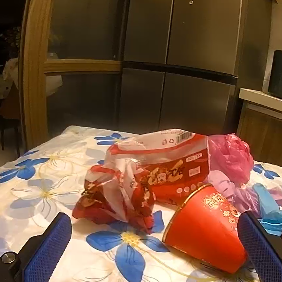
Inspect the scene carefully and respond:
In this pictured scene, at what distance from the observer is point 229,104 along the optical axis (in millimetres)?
823

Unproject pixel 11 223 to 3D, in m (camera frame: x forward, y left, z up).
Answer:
(0.186, 0.153, -0.091)

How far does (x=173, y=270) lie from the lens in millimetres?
165

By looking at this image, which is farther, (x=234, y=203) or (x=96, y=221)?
(x=234, y=203)

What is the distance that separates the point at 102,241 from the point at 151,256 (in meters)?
0.05

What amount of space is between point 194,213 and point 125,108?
1.13 m

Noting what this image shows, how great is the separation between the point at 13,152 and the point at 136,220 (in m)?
1.95

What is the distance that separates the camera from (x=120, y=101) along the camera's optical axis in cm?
128.5

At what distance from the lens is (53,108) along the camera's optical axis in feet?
3.53

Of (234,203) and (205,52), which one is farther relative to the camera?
(205,52)

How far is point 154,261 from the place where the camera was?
0.574ft

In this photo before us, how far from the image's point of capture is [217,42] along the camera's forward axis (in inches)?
30.28

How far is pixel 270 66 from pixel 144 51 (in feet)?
2.93

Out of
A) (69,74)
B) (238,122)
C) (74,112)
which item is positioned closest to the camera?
(238,122)

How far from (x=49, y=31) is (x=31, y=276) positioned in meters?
1.10

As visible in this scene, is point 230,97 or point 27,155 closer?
point 27,155

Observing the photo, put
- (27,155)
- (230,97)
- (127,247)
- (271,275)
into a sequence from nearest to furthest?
(271,275), (127,247), (27,155), (230,97)

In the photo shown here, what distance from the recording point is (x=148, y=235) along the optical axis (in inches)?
8.25

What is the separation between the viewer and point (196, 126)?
942 mm

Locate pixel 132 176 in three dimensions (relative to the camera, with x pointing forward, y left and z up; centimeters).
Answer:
(20.3, 0.9, -3.6)

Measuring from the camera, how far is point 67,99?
3.710ft

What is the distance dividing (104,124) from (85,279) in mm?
1288

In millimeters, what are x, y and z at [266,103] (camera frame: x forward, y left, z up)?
(783, -563, 184)
